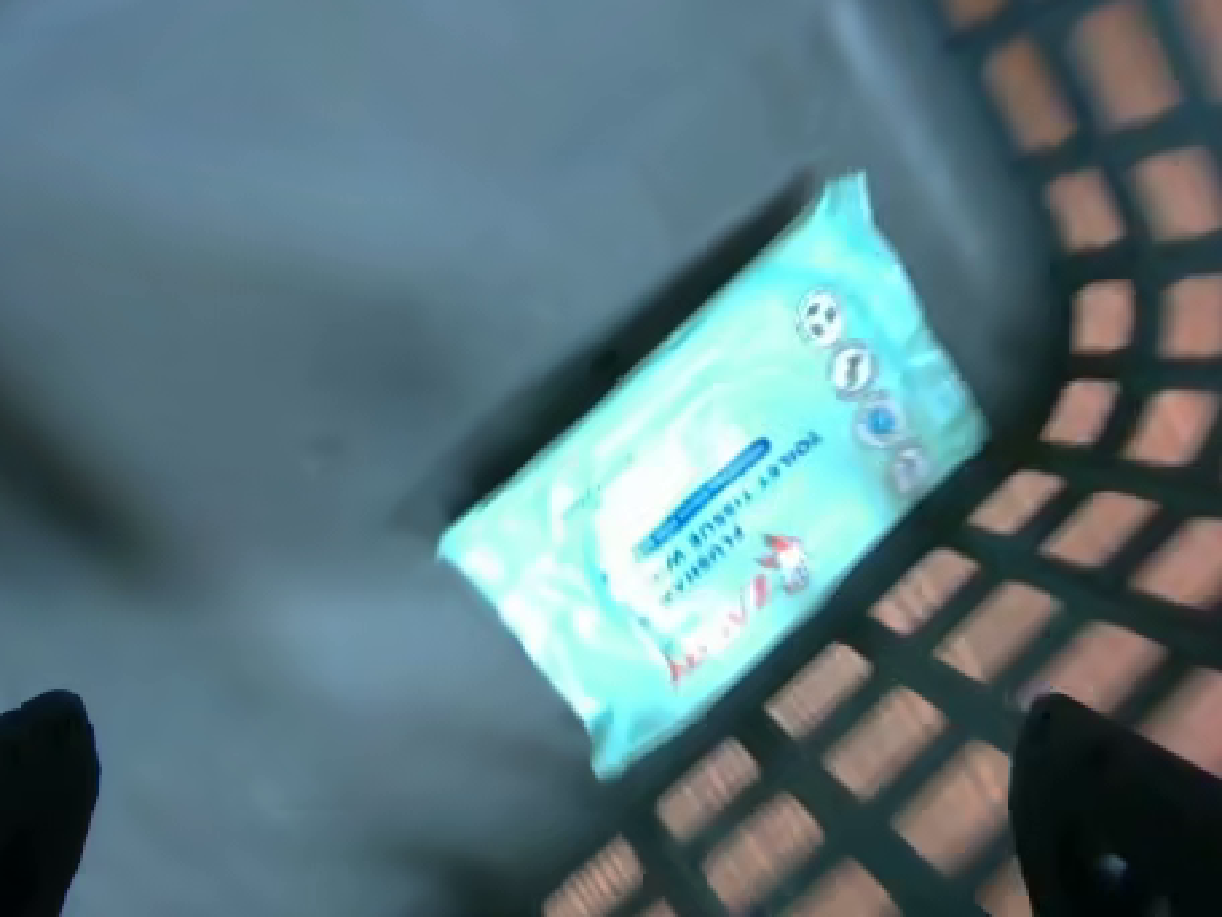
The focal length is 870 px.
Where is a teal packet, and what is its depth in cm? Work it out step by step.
Location: (676, 532)
Edge pixels: (533, 659), (921, 309)
Size in the image = sqrt((921 - 533)^2 + (659 - 309)^2) = 523 px
True size ≈ 12.9 cm
Depth = focal length * true size / size in the image = 870 * 12.9 / 523 = 21.5 cm
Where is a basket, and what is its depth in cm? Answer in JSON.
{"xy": [1145, 569], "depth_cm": 18.4}
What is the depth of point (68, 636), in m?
0.19
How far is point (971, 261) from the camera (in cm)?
23.4
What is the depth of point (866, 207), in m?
0.22
